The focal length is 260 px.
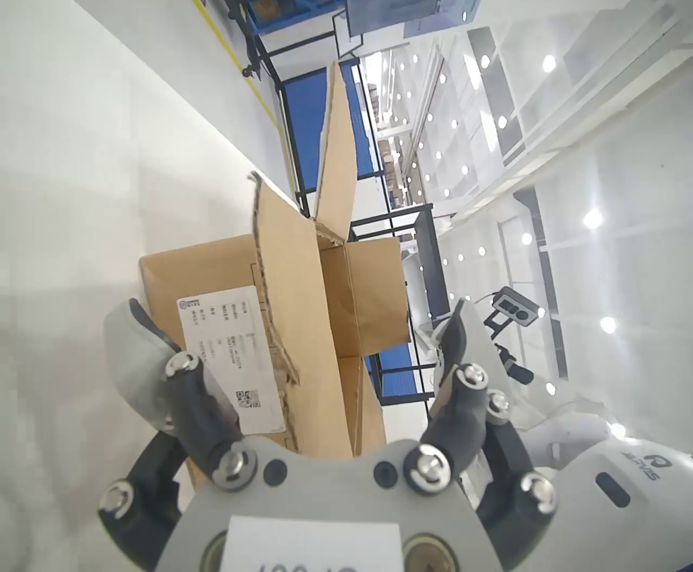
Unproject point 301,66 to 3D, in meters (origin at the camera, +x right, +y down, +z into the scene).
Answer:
(-0.368, -2.765, 3.079)

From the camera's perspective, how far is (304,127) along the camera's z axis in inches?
130.74

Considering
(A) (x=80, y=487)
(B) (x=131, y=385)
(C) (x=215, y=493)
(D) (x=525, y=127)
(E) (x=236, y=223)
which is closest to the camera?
(C) (x=215, y=493)

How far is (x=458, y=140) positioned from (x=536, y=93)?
143.6cm

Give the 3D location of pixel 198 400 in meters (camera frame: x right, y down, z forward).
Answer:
(-0.038, 0.031, 0.072)

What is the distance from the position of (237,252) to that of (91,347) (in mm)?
119

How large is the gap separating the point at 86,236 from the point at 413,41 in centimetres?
424.4

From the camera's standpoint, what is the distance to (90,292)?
0.568 feet

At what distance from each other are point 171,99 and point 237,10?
9.264ft

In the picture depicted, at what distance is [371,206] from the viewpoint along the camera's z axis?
323.7 centimetres

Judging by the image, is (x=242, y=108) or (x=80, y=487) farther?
(x=242, y=108)

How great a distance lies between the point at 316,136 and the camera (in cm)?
330.0

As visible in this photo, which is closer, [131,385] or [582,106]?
[131,385]

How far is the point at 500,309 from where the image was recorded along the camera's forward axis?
1.445 feet

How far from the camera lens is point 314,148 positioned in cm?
331.7

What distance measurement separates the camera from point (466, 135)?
4961 millimetres

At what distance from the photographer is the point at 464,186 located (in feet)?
17.36

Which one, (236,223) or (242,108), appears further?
(242,108)

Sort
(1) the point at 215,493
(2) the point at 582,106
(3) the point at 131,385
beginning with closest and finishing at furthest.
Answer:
1. (1) the point at 215,493
2. (3) the point at 131,385
3. (2) the point at 582,106

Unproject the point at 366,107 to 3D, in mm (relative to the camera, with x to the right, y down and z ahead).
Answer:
(441, -2296, 3174)

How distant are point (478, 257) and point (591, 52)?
3.92 metres

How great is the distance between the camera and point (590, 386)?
3716mm

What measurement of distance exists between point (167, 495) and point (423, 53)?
6.10m
